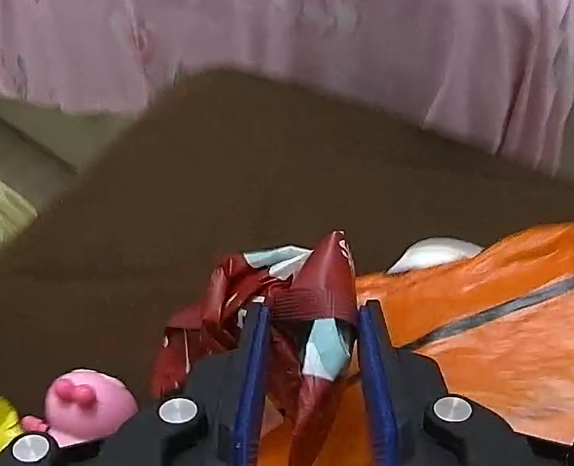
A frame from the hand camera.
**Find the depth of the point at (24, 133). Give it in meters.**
1.197 m.

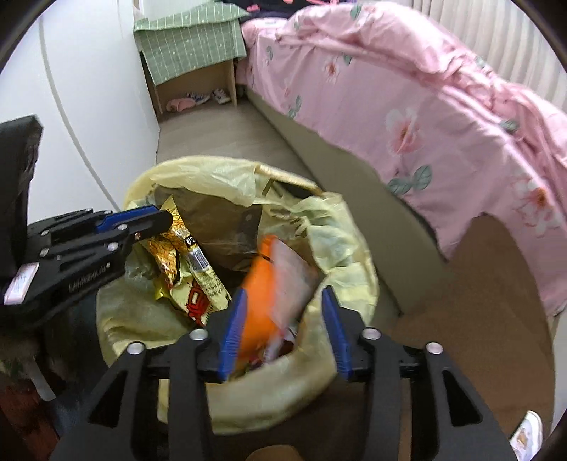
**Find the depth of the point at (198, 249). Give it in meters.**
0.187 m.

